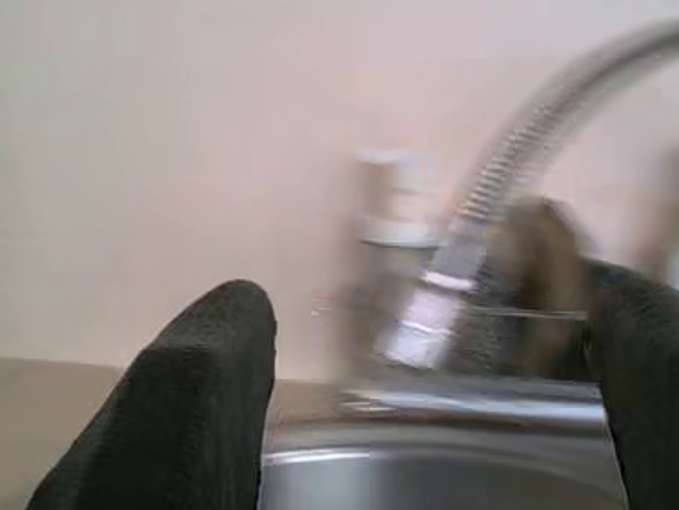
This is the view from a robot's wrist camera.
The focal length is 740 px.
Which is nearer to us in this shot, the spot at (x=510, y=428) or the spot at (x=656, y=370)?
spot at (x=656, y=370)

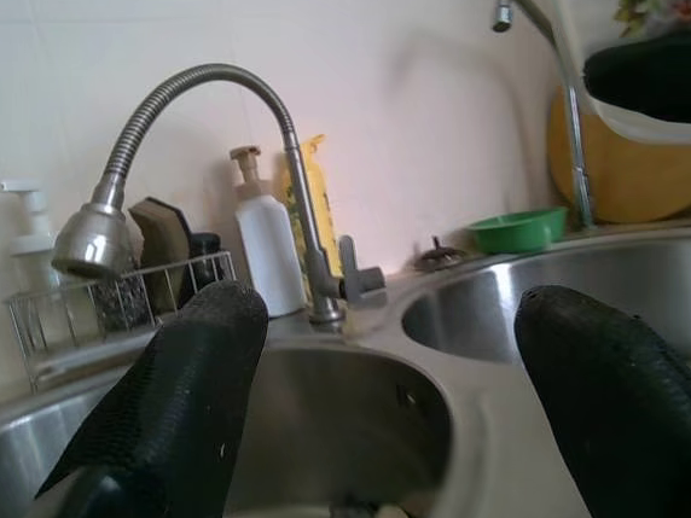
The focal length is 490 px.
Which is nearer to us in this shot, the spot at (x=273, y=30) or the spot at (x=278, y=514)?
spot at (x=278, y=514)

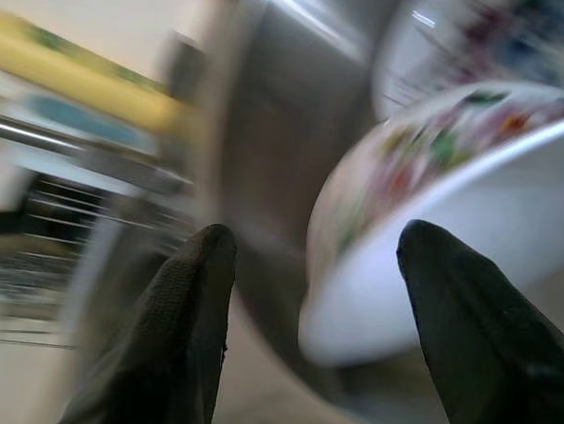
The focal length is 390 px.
Which is nearer to us in this shot, the spot at (x=409, y=250) or the spot at (x=172, y=115)?
spot at (x=409, y=250)

